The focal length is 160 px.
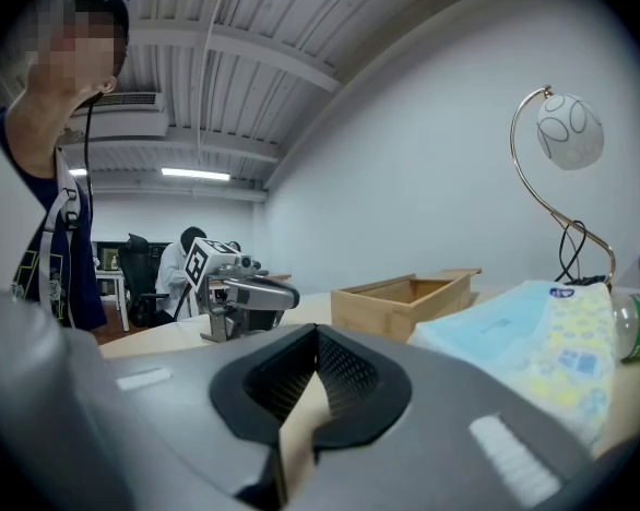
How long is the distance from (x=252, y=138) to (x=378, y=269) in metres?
3.030

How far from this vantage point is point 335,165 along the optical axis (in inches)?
65.51

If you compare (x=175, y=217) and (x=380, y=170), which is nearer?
(x=380, y=170)

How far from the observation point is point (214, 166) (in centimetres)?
302.0

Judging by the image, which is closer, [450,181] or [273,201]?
[450,181]

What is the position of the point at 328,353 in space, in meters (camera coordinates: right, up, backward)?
(0.005, -0.059, -0.092)

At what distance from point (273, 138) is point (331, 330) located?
11.208 ft

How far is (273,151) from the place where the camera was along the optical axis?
2713 millimetres

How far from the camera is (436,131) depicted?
82.6cm

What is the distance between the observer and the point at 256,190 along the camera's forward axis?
381.0 cm

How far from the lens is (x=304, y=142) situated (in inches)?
86.15

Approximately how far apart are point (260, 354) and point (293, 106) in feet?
9.926

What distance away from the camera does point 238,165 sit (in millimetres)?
3194

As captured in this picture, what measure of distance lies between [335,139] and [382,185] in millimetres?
922

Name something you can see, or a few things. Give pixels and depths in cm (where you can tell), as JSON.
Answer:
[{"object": "pack", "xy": [531, 342]}, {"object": "box", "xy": [406, 297], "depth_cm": 42.7}]

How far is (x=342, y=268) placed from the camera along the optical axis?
166.6cm

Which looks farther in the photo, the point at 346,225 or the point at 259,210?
the point at 259,210

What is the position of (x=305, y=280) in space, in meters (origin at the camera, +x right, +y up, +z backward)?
(-0.202, -0.340, -2.252)
